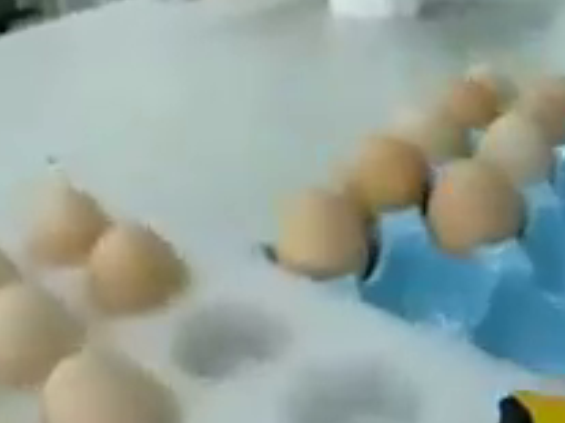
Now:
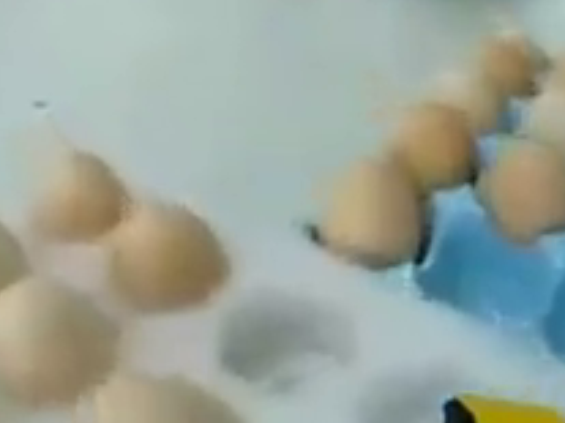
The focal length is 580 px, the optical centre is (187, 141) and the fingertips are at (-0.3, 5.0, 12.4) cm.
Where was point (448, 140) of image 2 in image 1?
[403, 168]
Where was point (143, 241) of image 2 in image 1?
[111, 256]
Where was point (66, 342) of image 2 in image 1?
[41, 337]
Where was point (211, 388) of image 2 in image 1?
[157, 373]
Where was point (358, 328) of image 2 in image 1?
[301, 331]
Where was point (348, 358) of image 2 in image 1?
[286, 355]
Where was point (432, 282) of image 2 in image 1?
[377, 293]
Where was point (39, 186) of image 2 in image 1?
[34, 217]
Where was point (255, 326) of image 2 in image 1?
[209, 330]
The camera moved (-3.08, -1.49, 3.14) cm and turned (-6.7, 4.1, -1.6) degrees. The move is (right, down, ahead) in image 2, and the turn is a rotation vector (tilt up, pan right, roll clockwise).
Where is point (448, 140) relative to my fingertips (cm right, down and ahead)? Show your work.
Match in image 1: (403, 168)
Lens distortion: too large to triangulate
Depth ≈ 22.6 cm
Right of the camera ≈ 11.0 cm
Down from the camera ≈ 0.0 cm
From the fingertips = (right, down, depth) - fingertips = (11.0, 0.0, 22.6) - (-0.3, 5.0, 12.4) = (11.3, -5.0, 10.2) cm
Is that point where the fingertips would close? no
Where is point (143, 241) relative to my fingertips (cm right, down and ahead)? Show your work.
Match in image 1: (111, 256)
Lens distortion: small
With the camera's turn undone = (111, 256) rotated by (6.7, -4.1, 1.6) degrees = (68, 185)
Parallax in x = 68 - 143 = -75 px
Pixels from centre = 68 - 187 = -119 px
Depth = (focal length × move right - pixels from centre × move ahead) / parallax = (580 × (-3.08) - (-119) × 3.14) / (-75) = (-1786.4 - (-373.66)) / (-75) = -1412.74 / (-75) = 18.8 cm
Right of the camera = (x - centre x) × depth / focal length = (143 - 187) × 18.8 / 580 = -1.4 cm
Down from the camera = (y - centre y) × depth / focal length = (241 - 141) × 18.8 / 580 = 3.2 cm
From the fingertips = (right, down, depth) - fingertips = (-1.4, 3.2, 18.8) - (-0.3, 5.0, 12.4) = (-1.1, -1.8, 6.4) cm
Is that point where the fingertips would close? no
